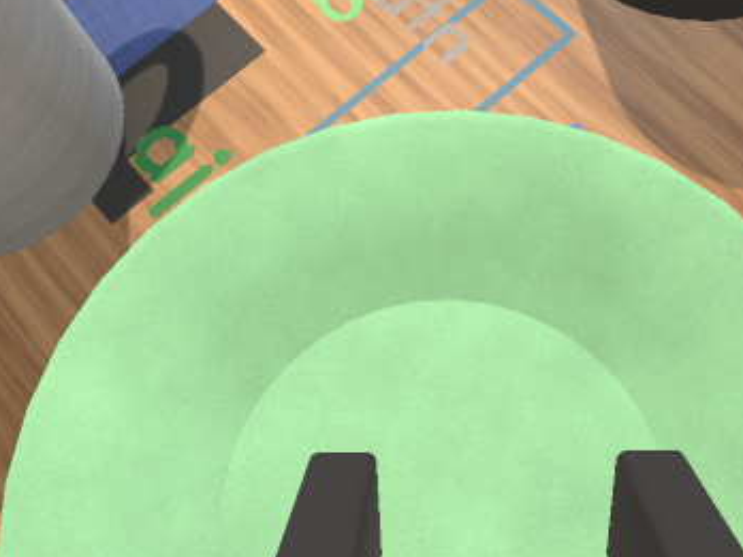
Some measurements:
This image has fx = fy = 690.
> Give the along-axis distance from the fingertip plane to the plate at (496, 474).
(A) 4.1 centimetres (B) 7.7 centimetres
A
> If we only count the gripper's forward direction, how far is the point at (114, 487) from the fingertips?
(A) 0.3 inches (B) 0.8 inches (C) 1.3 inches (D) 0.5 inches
C
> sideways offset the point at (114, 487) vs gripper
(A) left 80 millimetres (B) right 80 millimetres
A
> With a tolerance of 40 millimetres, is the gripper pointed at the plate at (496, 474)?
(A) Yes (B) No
A
